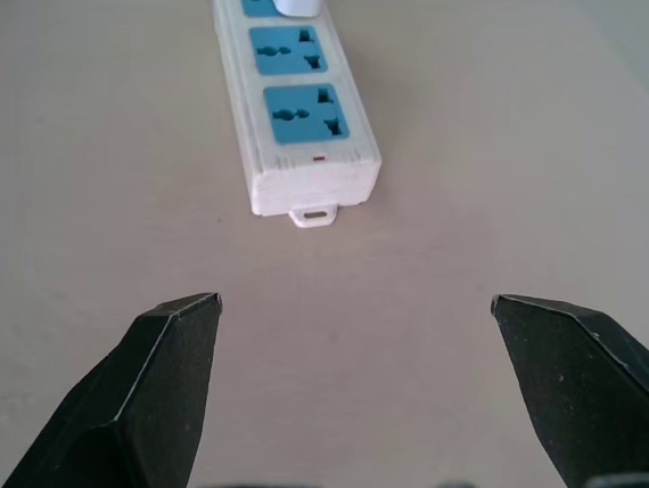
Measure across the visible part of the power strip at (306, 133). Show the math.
Real size ≈ 10.9 cm
Opposite edges: (283, 17), (324, 224)
Size in pixels = √((324 − 283)² + (224 − 17)²) = 211 px
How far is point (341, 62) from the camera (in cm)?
22.1
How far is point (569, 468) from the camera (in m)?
0.08
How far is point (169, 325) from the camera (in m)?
0.07
